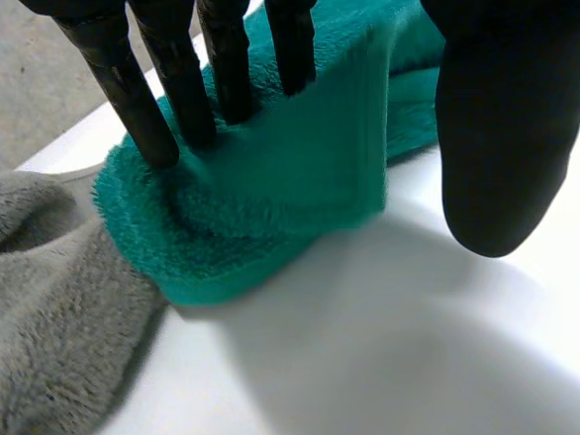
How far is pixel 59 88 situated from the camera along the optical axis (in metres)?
0.596

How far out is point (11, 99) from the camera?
1.861ft

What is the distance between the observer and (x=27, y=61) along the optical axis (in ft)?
1.847

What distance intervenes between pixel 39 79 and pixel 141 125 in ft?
1.924

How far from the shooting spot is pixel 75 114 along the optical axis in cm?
61.9

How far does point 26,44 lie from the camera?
1.823ft

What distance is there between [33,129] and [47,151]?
0.044 meters

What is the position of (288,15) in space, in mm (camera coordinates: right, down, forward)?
(0, -69, 131)

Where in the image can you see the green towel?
[275, 194]

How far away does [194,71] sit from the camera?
127 mm

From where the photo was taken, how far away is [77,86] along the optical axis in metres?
0.608

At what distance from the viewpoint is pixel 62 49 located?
1.908 feet

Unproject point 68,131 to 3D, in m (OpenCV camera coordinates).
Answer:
(-0.349, -0.135, 0.613)
